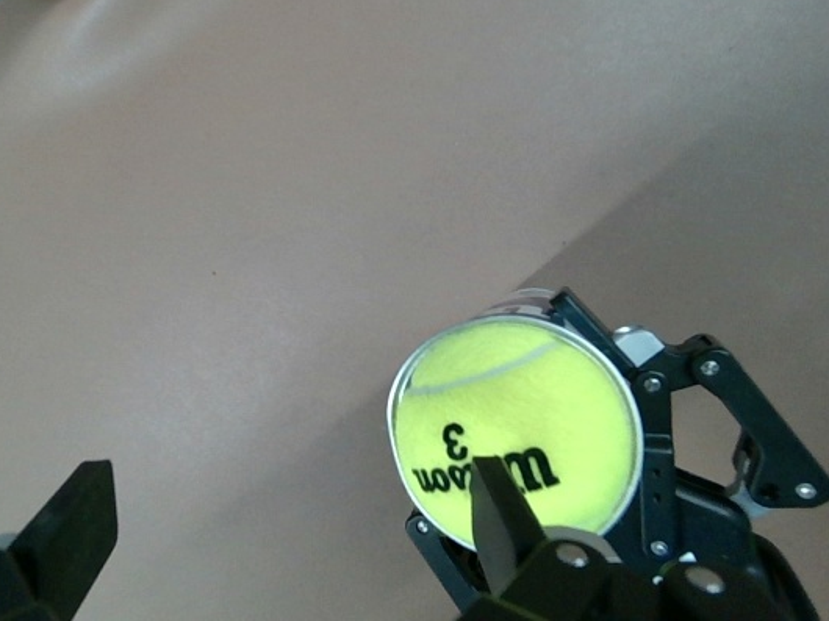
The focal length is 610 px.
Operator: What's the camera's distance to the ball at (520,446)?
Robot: It's about 18.6 cm away.
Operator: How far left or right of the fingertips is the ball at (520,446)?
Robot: Around 6.9 cm to the right.
